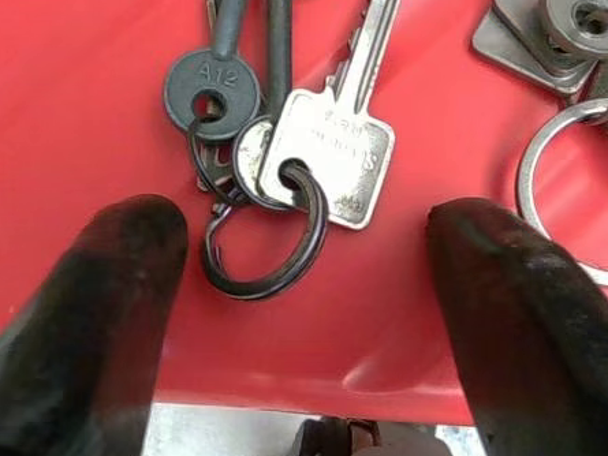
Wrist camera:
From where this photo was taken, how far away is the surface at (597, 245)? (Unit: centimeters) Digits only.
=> 10.5
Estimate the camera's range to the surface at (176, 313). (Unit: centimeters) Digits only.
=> 10.7
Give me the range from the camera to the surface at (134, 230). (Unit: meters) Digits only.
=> 0.081
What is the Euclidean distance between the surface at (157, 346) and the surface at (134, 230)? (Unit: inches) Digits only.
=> 0.7
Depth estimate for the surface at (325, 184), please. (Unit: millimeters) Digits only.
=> 103
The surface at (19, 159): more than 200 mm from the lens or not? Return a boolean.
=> False
